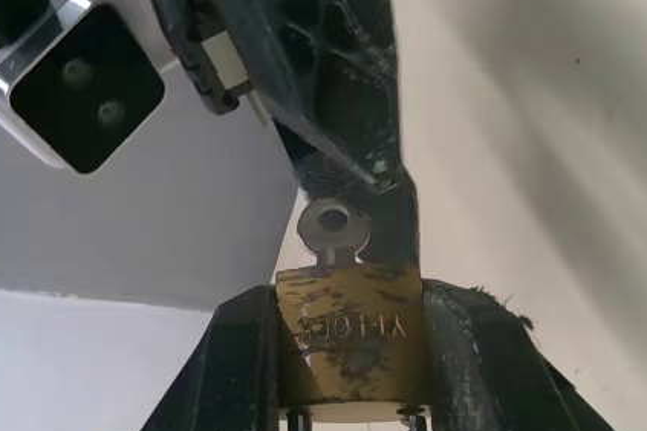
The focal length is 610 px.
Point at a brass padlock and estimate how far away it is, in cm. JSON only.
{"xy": [354, 335], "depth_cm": 8.9}
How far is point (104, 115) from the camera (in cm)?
16.9
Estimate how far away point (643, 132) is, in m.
0.190
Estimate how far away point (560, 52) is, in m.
0.236
